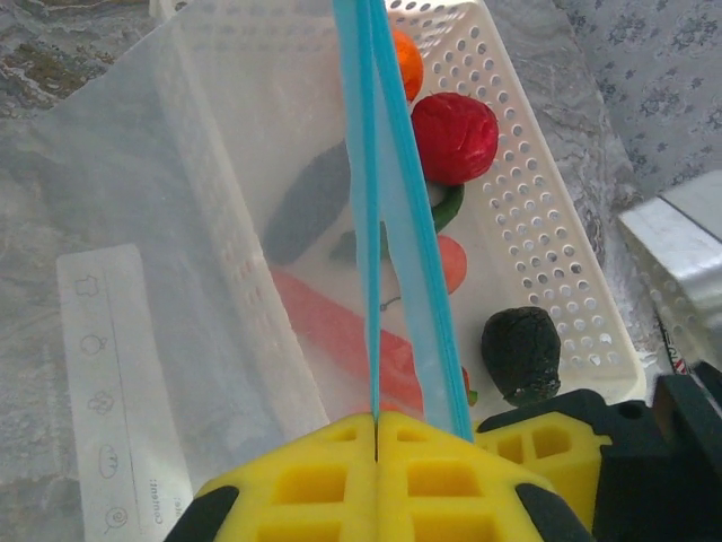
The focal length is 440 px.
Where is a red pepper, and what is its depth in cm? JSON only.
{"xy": [455, 127], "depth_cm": 31.8}
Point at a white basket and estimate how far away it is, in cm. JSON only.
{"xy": [517, 226], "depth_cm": 37.0}
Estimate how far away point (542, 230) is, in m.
0.354
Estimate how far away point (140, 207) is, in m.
0.255
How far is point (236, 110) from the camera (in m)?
0.297
